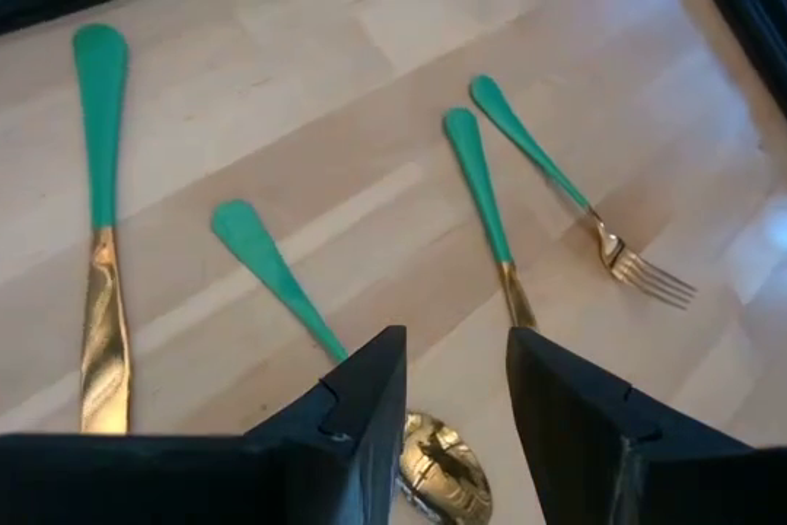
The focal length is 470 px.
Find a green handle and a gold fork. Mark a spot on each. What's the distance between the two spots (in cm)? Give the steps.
Green handle: pixel (98, 38), depth ≈ 22.4 cm
Gold fork: pixel (630, 269), depth ≈ 32.8 cm
Gap across the image ≈ 32.6 cm
Depth gap = 32.8 - 22.4 = 10.4 cm
Total distance = √(gap across the image² + depth gap²) = √(32.6² + 10.4²) = 34.2 cm
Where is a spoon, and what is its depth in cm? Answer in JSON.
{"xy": [442, 480], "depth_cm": 23.3}
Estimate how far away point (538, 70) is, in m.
0.332
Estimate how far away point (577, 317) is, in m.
0.304
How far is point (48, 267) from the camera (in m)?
0.202
